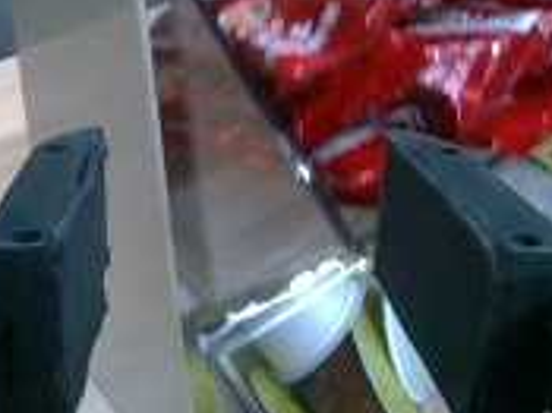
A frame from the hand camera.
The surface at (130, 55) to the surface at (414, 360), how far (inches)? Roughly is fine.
7
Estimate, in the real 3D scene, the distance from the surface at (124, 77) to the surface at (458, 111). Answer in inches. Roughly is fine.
3
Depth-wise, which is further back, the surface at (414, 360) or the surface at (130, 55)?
surface at (414, 360)
